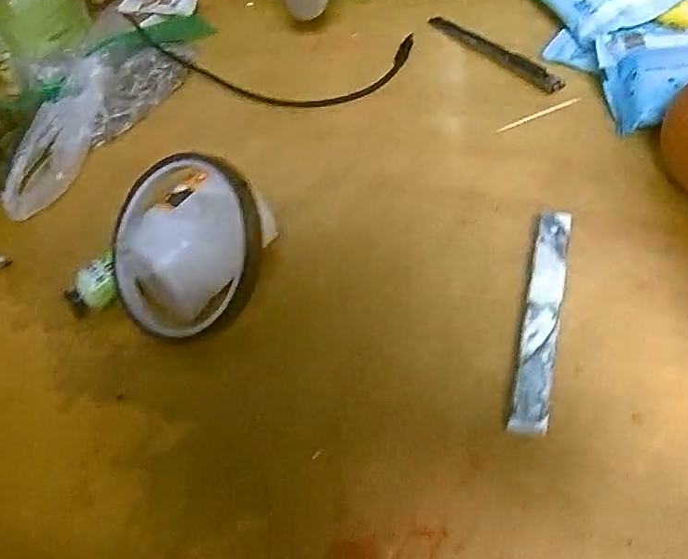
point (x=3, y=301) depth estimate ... 39.4 cm
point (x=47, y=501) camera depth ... 30.4 cm
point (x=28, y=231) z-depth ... 42.7 cm
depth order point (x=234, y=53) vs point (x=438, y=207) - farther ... point (x=234, y=53)
